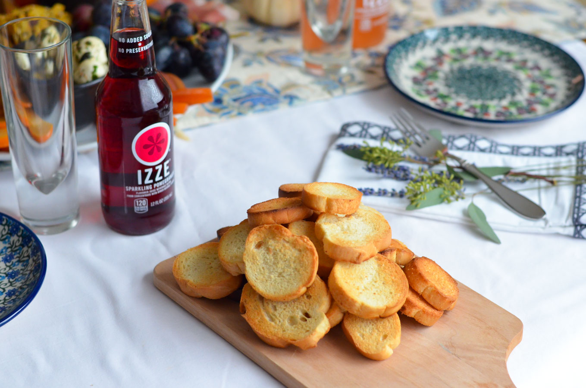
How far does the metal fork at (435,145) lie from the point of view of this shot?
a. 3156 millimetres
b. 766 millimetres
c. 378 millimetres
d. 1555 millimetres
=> b. 766 millimetres
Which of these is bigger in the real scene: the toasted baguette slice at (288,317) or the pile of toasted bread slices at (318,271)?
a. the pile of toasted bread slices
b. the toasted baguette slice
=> a. the pile of toasted bread slices
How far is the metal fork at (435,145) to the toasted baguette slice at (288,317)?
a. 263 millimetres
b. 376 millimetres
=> a. 263 millimetres
